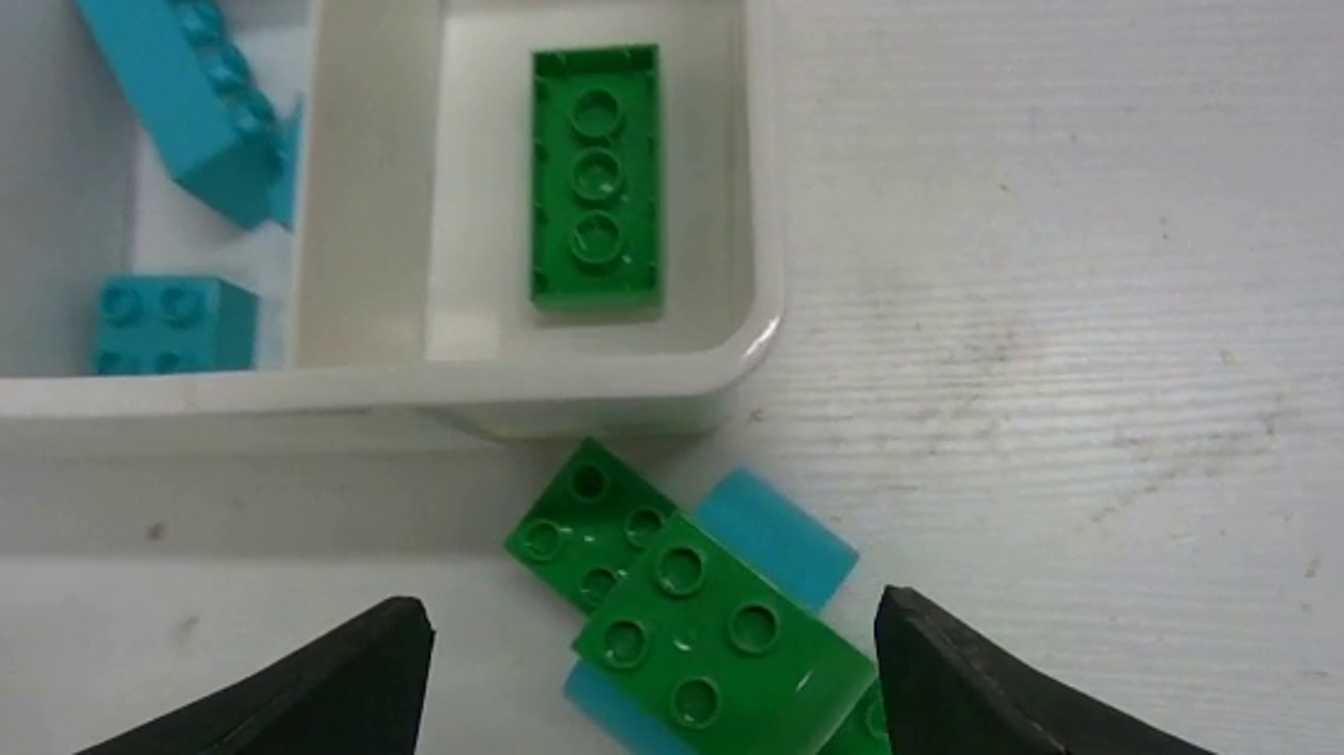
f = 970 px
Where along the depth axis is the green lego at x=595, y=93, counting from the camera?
Approximately 23.0 centimetres.
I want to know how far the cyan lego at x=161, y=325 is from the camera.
Approximately 23.2 centimetres.
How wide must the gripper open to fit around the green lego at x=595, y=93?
Approximately 3.2 centimetres.
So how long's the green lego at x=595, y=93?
Approximately 6.3 centimetres.
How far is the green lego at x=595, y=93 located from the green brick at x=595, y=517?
Approximately 10.3 centimetres.
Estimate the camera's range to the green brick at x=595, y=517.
Approximately 20.9 centimetres.
